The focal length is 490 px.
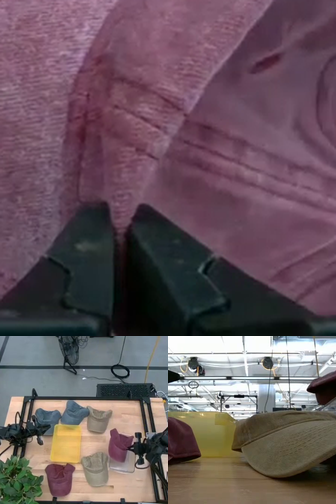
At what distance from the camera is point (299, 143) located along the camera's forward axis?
0.150 m

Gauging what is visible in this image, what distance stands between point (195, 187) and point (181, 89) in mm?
47

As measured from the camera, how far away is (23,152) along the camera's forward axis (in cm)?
9.7

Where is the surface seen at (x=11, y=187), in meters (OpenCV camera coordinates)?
(-0.033, 0.004, 0.099)

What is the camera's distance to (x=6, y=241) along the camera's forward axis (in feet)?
0.342

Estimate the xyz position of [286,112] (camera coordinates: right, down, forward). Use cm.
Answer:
(3.3, -1.6, 14.7)

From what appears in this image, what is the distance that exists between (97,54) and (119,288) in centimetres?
4.5

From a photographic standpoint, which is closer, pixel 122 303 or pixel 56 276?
pixel 56 276

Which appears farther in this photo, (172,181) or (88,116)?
(172,181)

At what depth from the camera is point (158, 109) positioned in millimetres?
92

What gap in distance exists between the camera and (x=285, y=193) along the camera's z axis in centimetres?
14.8

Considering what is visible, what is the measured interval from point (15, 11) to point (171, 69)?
3.7 centimetres

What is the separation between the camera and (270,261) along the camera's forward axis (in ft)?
0.490

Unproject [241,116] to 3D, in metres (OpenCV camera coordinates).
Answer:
(0.019, -0.014, 0.139)

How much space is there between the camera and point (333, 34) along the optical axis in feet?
0.457

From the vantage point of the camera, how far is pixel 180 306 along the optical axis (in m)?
0.065

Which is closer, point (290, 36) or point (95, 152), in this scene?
point (95, 152)

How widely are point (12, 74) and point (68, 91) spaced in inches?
0.51

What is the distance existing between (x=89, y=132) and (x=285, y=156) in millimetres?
71

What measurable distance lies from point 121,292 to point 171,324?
24 millimetres

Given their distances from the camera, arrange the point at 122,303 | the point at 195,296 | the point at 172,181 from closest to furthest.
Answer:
1. the point at 195,296
2. the point at 122,303
3. the point at 172,181

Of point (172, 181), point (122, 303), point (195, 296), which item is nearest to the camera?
point (195, 296)

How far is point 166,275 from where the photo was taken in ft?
0.236
